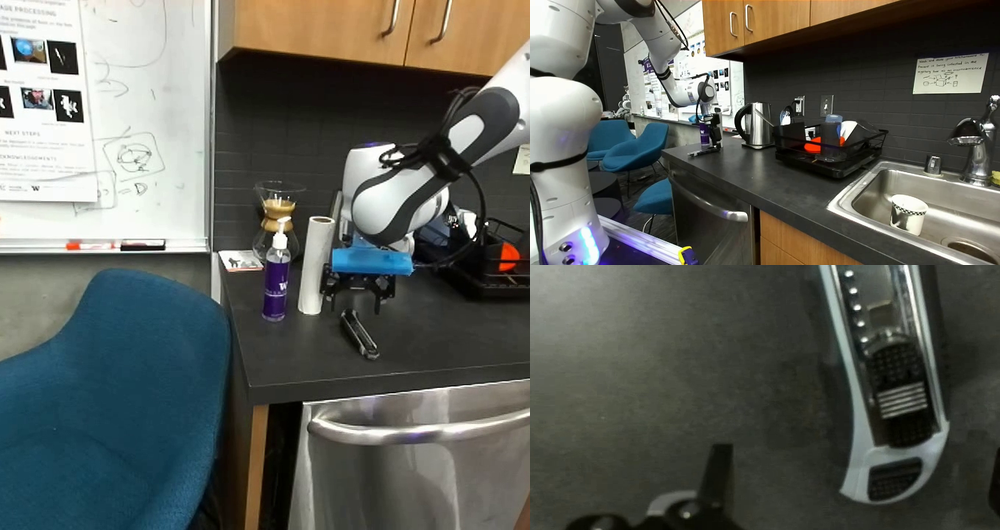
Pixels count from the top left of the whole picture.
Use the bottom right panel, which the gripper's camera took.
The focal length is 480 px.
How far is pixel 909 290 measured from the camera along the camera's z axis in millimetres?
140

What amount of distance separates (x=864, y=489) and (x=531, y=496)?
0.451 feet

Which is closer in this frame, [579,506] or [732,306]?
[732,306]

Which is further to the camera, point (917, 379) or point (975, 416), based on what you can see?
point (975, 416)

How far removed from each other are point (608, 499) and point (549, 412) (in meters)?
0.043

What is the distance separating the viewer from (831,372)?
0.169 meters

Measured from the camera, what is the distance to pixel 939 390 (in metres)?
0.152

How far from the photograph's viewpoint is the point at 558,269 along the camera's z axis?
162 millimetres

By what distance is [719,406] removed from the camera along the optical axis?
178 millimetres

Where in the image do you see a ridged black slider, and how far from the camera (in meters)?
(900, 391), 0.146 meters

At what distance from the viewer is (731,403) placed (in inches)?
6.98

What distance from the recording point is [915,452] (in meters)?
0.160

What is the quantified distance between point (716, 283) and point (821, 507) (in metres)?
0.097

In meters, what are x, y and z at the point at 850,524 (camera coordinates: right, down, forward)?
(0.035, 0.052, 0.196)

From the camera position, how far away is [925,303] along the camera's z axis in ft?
0.468

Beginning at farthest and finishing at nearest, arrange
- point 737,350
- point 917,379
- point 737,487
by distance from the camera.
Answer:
1. point 737,487
2. point 737,350
3. point 917,379

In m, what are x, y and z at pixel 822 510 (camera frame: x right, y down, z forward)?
(0.023, 0.046, 0.195)

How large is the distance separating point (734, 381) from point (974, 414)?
3.41 inches
